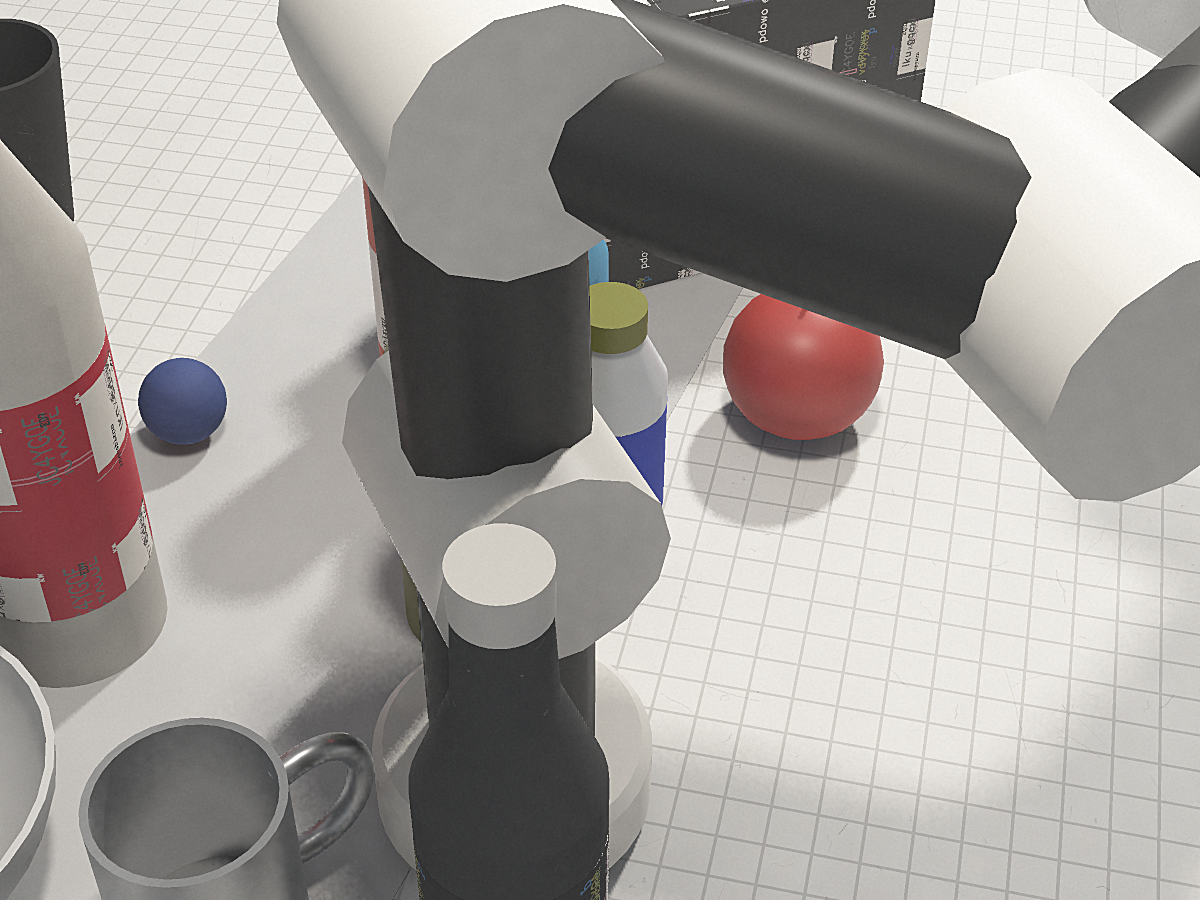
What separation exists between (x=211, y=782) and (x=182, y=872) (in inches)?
1.90

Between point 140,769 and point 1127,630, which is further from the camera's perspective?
point 1127,630

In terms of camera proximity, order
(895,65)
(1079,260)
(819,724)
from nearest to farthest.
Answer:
(1079,260)
(819,724)
(895,65)

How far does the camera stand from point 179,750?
0.648 metres

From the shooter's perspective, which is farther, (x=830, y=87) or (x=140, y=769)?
(x=140, y=769)

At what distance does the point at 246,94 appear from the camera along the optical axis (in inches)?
42.63

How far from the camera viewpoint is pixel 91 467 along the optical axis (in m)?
0.694

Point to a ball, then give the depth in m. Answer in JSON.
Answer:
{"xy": [182, 401], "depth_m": 0.836}

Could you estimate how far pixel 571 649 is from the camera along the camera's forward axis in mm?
608

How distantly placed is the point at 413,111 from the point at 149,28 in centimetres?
74.7

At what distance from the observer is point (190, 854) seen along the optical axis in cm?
68.8

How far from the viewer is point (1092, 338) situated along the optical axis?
44.1 cm

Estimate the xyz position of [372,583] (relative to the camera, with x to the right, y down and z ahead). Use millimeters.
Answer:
(-98, 57, 800)

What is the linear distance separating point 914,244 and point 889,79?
48.1 cm

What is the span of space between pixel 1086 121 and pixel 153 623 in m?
0.452

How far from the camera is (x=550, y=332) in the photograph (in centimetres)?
53.3

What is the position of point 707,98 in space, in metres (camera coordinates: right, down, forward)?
(0.027, -0.088, 0.469)

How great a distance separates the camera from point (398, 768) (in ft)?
2.248
